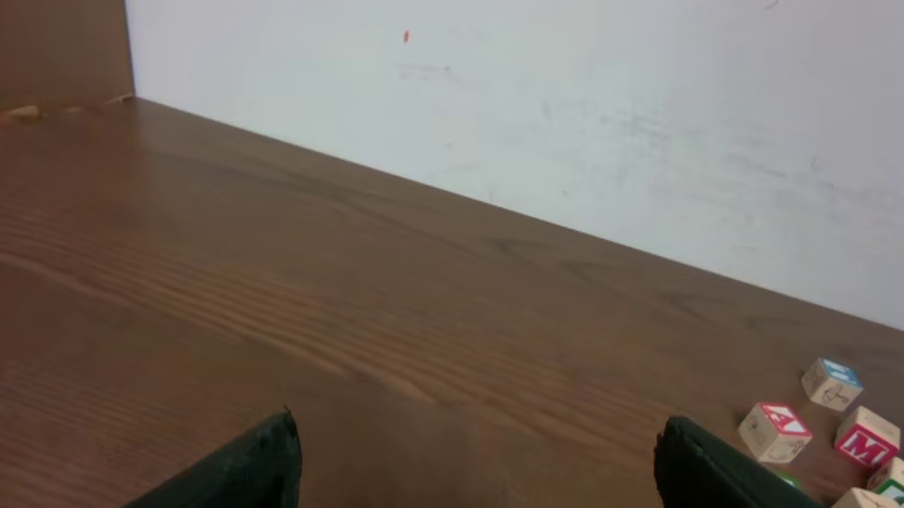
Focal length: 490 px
Right or left: which way to slide the gripper toward the cream airplane-pictured cube at (776, 434)?
Options: right | left
=> right
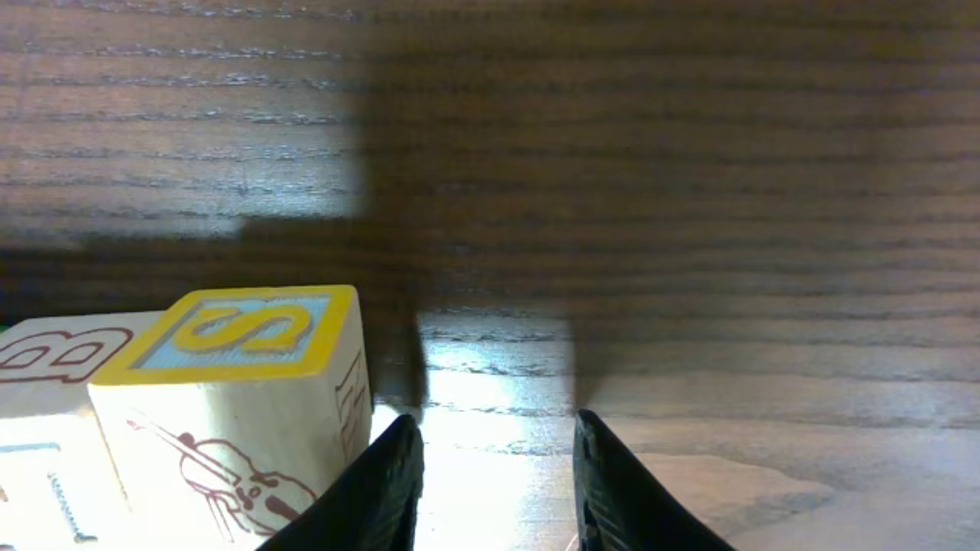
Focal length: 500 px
Right or left: which way to slide the gripper toward the violin block at (233, 395)?
Options: left | right
=> left
